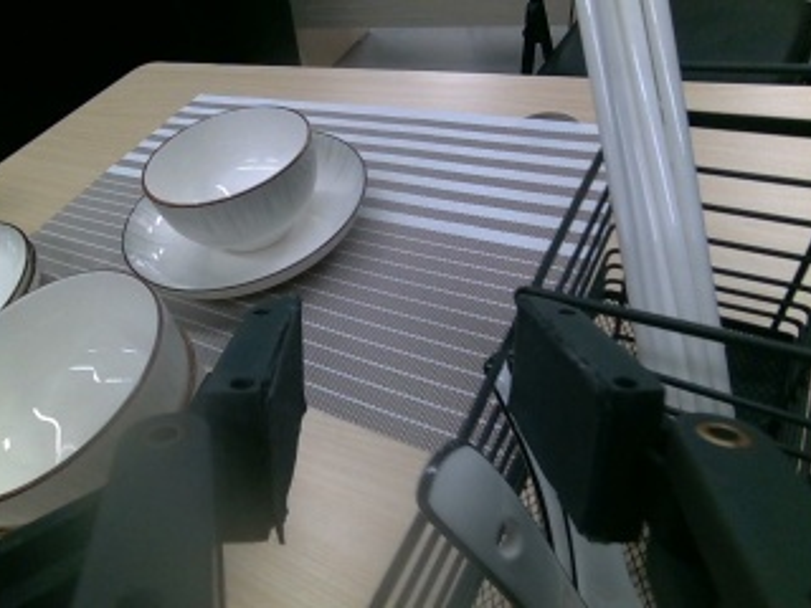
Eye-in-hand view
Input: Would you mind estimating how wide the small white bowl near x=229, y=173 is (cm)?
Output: 11.5 centimetres
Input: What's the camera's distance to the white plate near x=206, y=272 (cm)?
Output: 38.8 centimetres
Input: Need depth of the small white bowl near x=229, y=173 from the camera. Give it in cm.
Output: 39.7 centimetres
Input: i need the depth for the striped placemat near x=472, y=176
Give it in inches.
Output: 16.2 inches
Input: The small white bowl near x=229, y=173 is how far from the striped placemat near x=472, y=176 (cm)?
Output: 17.9 centimetres
